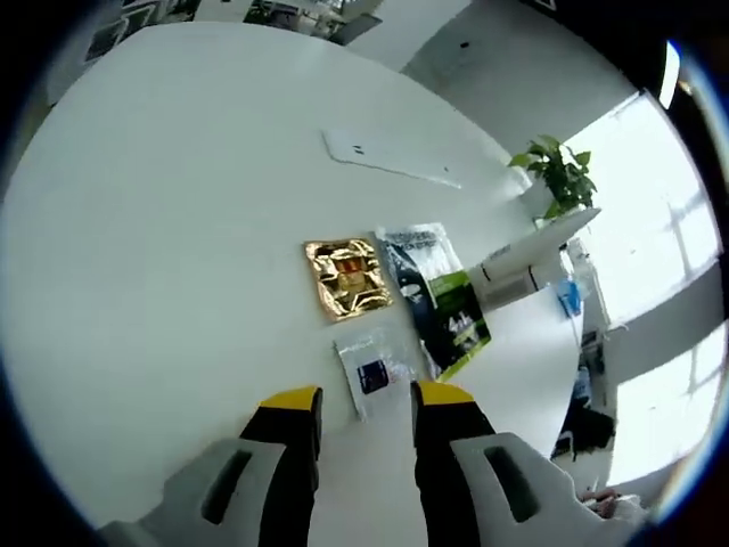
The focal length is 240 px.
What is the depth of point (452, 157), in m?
0.451
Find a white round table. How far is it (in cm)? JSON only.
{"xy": [171, 262], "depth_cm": 11.5}
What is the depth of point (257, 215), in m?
0.164
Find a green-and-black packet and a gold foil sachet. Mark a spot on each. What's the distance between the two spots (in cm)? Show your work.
Green-and-black packet: at (450, 302), depth ~ 23.5 cm
Gold foil sachet: at (347, 277), depth ~ 18.2 cm
Gap in the image plane ~ 10.2 cm
Depth gap = 23.5 - 18.2 = 5.3 cm
Distance = sqrt(gap in the image plane**2 + depth gap**2) = sqrt(10.2**2 + 5.3**2) = 11.5 cm
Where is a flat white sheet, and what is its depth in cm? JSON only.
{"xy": [387, 157], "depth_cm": 29.3}
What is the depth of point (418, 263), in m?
0.232
